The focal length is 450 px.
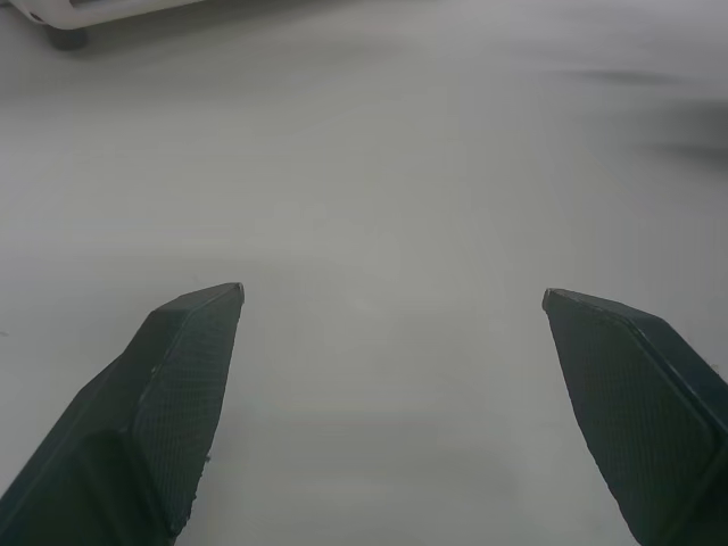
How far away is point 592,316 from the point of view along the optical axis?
0.268 ft

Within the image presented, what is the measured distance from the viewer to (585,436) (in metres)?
0.08

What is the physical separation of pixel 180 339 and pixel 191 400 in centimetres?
1.1

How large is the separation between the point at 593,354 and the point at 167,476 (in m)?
0.07

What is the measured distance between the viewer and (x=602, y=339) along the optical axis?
0.08m

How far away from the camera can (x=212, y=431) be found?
0.08 metres

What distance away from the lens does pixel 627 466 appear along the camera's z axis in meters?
0.07

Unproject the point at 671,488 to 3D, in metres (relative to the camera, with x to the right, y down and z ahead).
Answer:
(0.043, 0.030, 0.062)

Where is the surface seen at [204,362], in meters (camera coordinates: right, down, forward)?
(-0.028, 0.015, 0.078)

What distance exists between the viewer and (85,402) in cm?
5.9

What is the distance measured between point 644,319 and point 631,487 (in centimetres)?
2.7

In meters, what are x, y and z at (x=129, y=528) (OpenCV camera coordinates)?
(-0.032, 0.035, 0.061)

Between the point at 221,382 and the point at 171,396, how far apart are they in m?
0.02

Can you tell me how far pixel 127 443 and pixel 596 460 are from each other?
0.07m

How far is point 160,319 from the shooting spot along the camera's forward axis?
0.233 feet

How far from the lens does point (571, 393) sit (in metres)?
0.09

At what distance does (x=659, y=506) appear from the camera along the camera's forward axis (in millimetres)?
63
